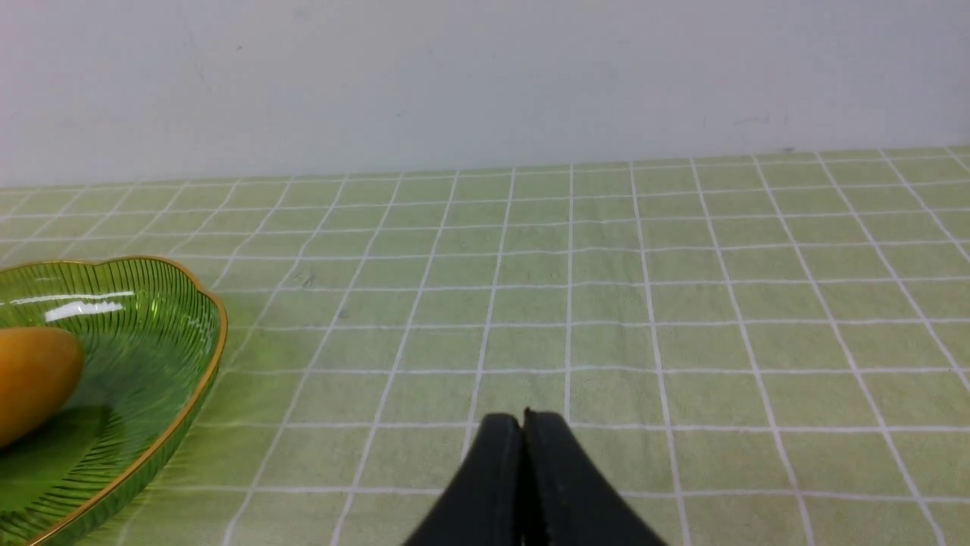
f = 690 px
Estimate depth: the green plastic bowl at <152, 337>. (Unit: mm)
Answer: 415 mm
